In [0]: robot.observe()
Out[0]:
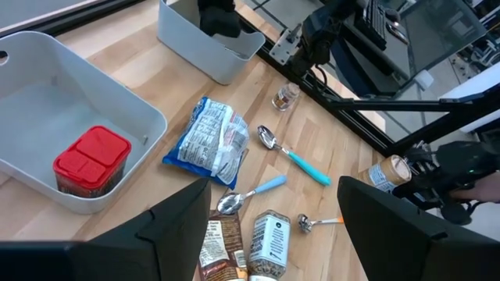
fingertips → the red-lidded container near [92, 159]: 222 mm
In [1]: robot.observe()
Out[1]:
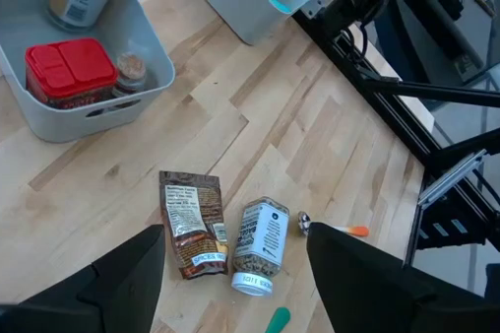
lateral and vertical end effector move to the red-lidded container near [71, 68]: 125 mm to the left / 53 mm up
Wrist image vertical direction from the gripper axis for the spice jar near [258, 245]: down
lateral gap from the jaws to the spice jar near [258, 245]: 43 mm to the right
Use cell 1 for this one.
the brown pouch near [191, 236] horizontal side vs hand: left
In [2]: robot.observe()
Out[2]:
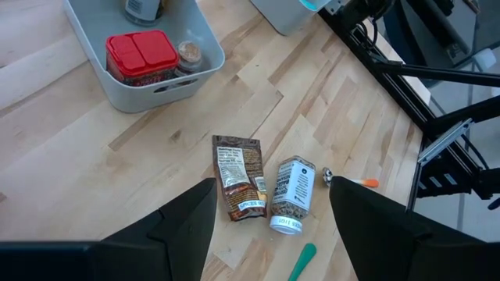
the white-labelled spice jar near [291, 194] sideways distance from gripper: 44 mm to the right
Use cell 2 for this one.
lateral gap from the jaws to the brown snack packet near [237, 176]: 32 mm to the left
